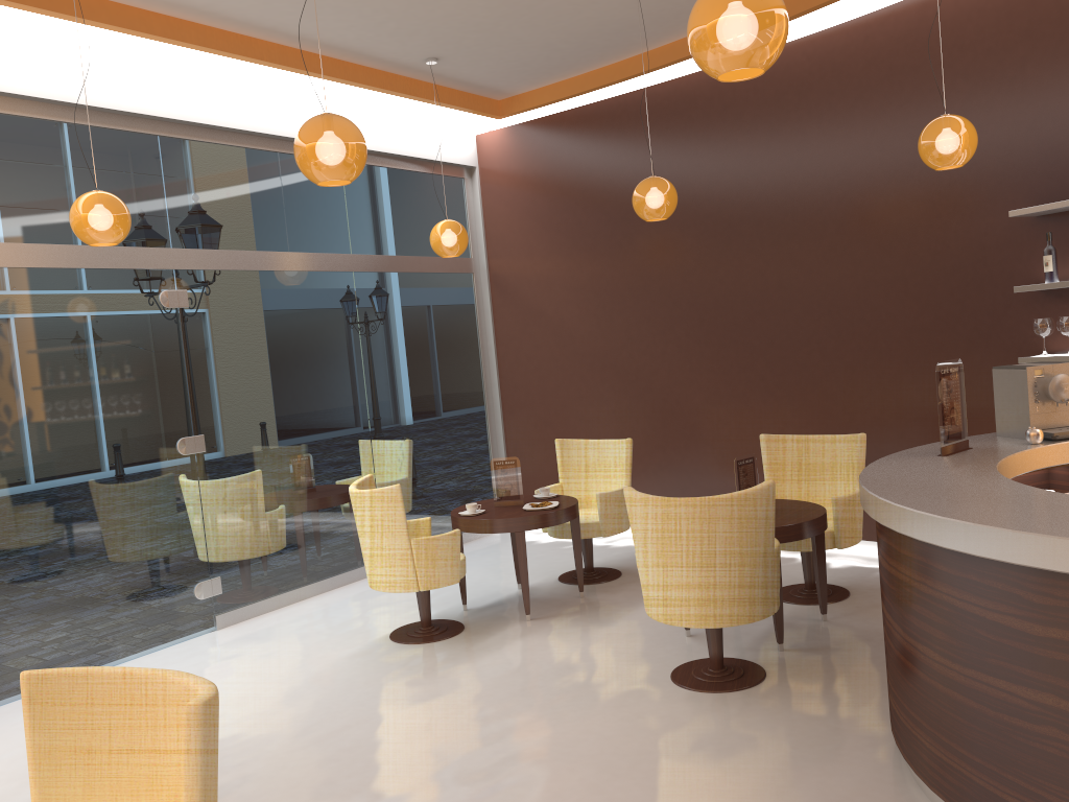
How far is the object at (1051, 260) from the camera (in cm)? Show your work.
Opposite edges: (1047, 232), (1051, 283)
Real span ≈ 29.7 cm
Apparent span = √((1051 − 1047)² + (283 − 232)²) = 51 px
Focal length ≈ 930 px
Distance from the camera = focal length × real span ÷ apparent span = 930 × 29.7 ÷ 51 = 541.6 cm
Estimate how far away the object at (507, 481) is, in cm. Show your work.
Opposite edges: (504, 457), (509, 505)
Real span ≈ 33.0 cm
Apparent span = √((509 − 504)² + (505 − 457)²) = 48 px
Distance from the camera = focal length × real span ÷ apparent span = 930 × 33.0 ÷ 48 = 639.4 cm
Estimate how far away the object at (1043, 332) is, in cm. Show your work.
Opposite edges: (1042, 317), (1042, 356)
Real span ≈ 22.9 cm
Apparent span = 356 − 317 = 39 px
Distance from the camera = focal length × real span ÷ apparent span = 930 × 22.9 ÷ 39 = 546.1 cm
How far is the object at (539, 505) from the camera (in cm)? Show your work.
Opposite edges: (523, 506), (558, 504)
Real span ≈ 23.7 cm
Apparent span = √((558 − 523)² + (506 − 504)²) = 35 px
Distance from the camera = focal length × real span ÷ apparent span = 930 × 23.7 ÷ 35 = 629.7 cm
